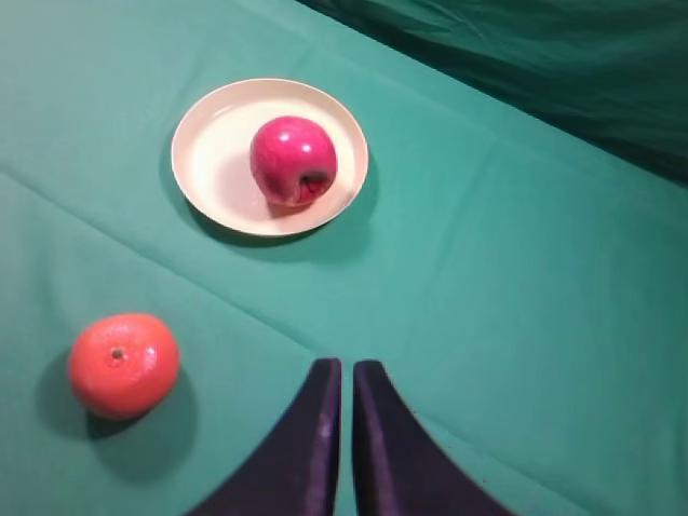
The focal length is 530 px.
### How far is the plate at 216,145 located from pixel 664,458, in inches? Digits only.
18.8

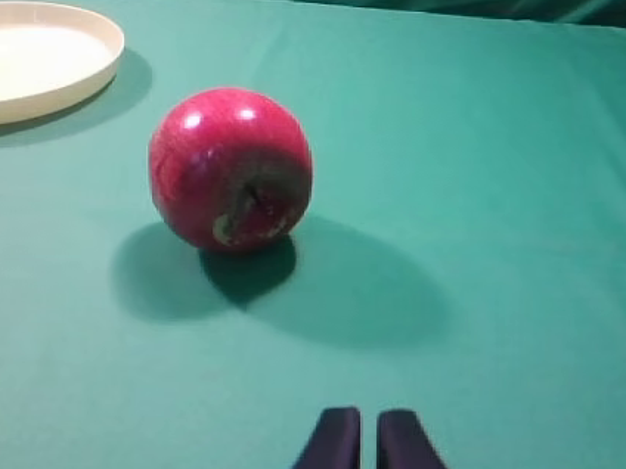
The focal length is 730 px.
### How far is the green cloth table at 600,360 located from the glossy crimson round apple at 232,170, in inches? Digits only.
7.4

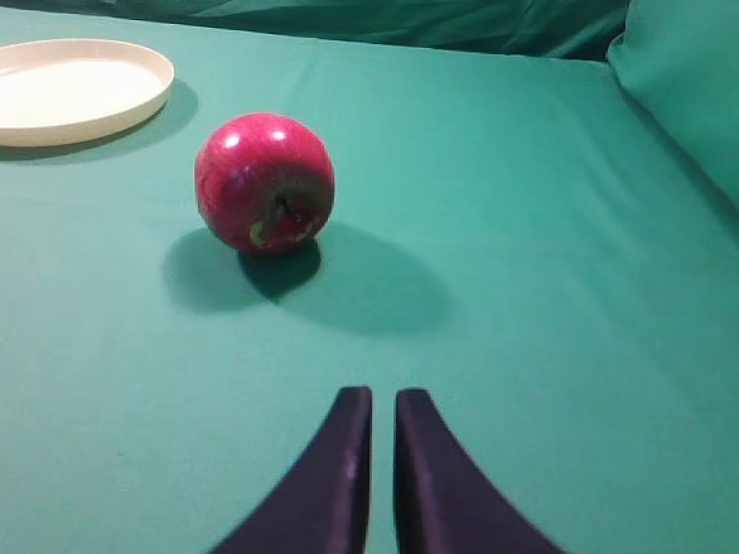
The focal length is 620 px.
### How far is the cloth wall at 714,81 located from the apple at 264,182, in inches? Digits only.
13.7

